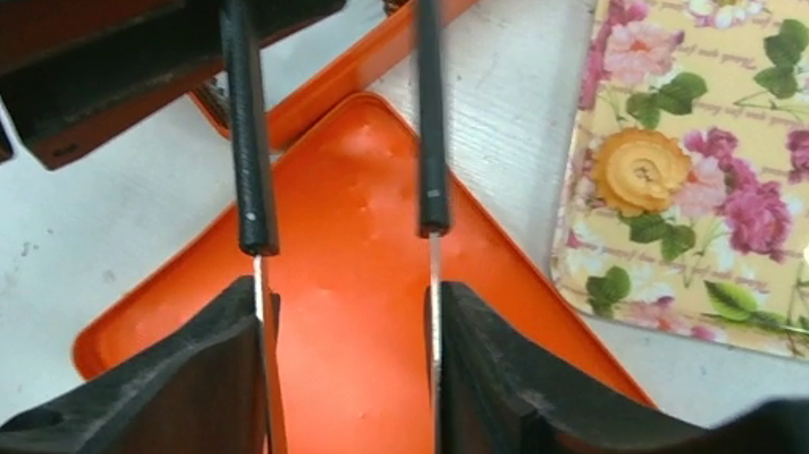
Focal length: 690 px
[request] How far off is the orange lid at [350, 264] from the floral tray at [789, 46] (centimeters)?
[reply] 23
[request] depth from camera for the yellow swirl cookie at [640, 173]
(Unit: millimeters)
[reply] 319
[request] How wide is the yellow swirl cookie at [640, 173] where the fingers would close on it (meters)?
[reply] 0.04
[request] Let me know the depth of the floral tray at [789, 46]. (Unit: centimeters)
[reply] 31
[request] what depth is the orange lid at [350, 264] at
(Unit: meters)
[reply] 0.34
